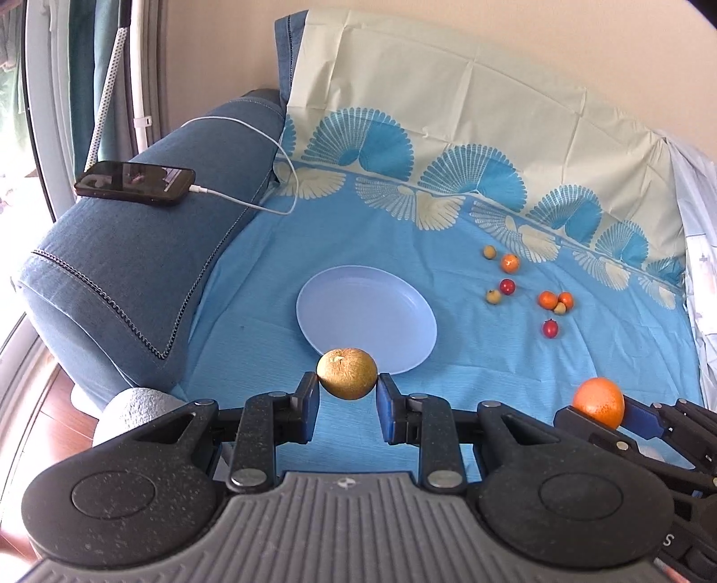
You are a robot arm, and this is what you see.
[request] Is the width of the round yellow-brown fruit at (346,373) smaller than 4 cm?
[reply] yes
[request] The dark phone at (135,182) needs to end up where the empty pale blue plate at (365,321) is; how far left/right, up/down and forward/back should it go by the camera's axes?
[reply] right 28.4 cm, down 17.3 cm and forward 14.0 cm
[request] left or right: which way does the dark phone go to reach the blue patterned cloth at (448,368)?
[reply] right
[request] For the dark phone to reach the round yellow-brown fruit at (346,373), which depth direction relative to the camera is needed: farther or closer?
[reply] closer
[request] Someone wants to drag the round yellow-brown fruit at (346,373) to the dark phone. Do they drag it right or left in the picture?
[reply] left
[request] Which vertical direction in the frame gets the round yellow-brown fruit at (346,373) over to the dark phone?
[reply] up
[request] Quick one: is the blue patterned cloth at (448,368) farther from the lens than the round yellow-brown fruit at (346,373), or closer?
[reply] farther
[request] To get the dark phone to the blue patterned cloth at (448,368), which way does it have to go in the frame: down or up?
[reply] down
